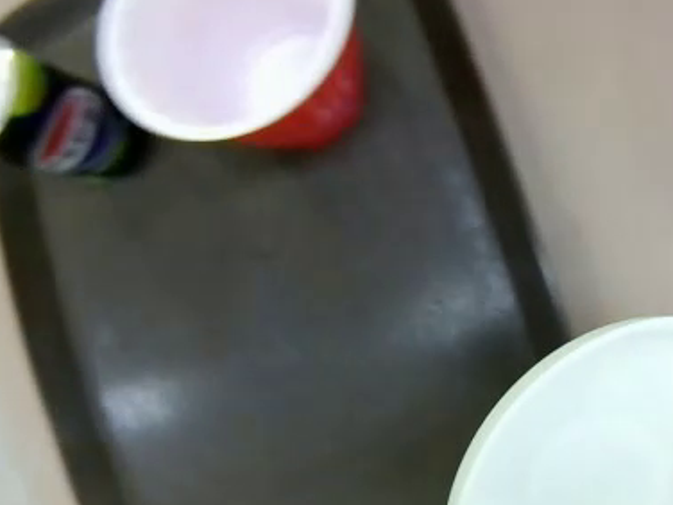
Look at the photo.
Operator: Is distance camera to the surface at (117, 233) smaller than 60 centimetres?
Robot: Yes.
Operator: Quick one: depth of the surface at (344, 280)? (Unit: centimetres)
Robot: Approx. 30.4 centimetres.
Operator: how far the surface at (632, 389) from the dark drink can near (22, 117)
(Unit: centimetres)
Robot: Approx. 24.0 centimetres.
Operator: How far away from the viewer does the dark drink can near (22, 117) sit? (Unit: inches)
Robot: Approx. 9.5 inches.
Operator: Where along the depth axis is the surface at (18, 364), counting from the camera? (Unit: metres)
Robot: Approx. 0.353 metres.
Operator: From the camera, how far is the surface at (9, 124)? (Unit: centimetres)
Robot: Approx. 23.6 centimetres.
